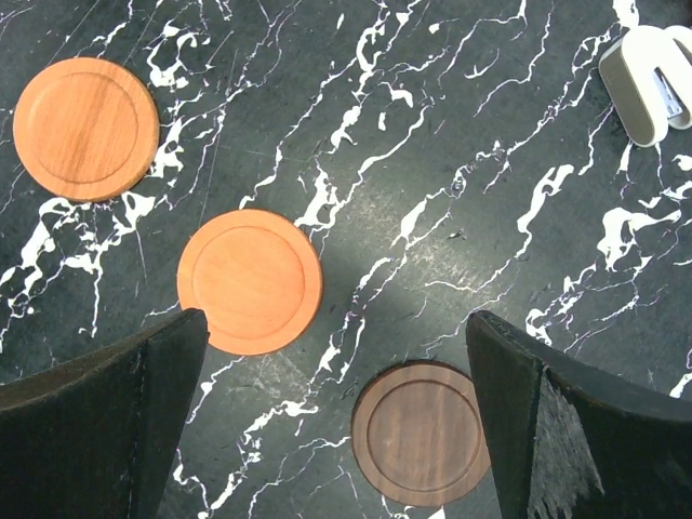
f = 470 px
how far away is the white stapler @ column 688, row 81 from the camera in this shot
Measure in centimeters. The camera is 26.5 centimetres from the white stapler @ column 688, row 81.
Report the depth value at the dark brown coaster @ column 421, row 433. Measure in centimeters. It's roughly 28.6 centimetres from the lens.
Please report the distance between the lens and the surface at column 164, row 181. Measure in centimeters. Its depth is about 29.9 centimetres.
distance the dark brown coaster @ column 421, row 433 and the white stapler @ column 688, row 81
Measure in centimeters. Somewhere around 26.0 centimetres.
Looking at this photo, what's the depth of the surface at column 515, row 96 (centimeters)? Approximately 29.2 centimetres.
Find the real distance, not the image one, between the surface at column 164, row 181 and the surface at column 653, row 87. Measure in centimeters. My estimate is 29.8 centimetres.
